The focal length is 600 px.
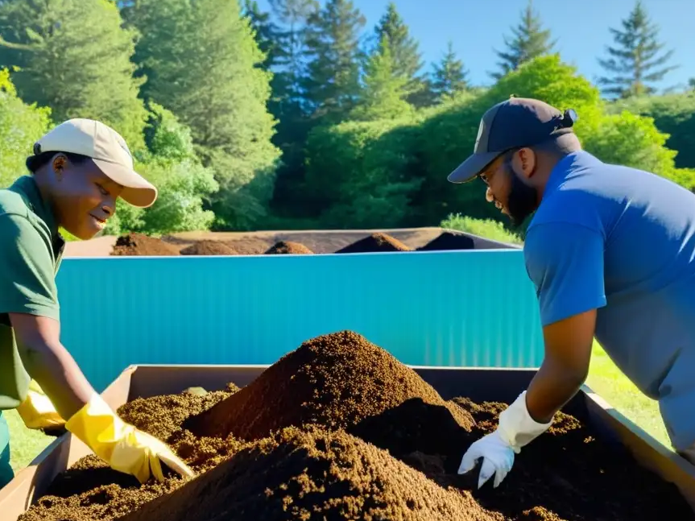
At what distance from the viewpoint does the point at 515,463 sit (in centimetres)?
192

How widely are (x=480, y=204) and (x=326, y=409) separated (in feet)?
71.6

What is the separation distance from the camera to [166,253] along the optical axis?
25.4ft

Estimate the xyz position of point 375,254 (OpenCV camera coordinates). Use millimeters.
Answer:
(209, -48, 4418)

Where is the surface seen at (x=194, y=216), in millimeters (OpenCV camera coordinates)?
(-4565, -1324, 17827)

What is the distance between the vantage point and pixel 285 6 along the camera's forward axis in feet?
122

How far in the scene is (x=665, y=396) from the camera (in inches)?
65.9

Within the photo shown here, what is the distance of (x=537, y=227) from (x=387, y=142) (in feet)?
79.5

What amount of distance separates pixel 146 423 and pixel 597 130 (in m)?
19.5

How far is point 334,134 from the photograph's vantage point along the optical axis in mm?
27574

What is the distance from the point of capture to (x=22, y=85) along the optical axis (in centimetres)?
1908

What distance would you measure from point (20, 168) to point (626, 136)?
1650cm

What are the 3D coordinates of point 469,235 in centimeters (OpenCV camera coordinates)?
(160, -33, 780)

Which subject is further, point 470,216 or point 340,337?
point 470,216

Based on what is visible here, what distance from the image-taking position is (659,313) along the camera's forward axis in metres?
1.62

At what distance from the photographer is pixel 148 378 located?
2844 millimetres

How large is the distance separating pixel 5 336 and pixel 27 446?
2.61 meters

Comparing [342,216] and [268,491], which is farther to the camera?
[342,216]

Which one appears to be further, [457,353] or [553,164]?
[457,353]

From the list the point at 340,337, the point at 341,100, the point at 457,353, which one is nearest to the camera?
the point at 340,337

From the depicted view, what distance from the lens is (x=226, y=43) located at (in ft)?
80.9

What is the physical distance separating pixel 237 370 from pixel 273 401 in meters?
0.72

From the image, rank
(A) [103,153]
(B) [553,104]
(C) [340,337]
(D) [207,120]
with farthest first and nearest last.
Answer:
(D) [207,120] > (B) [553,104] > (C) [340,337] > (A) [103,153]
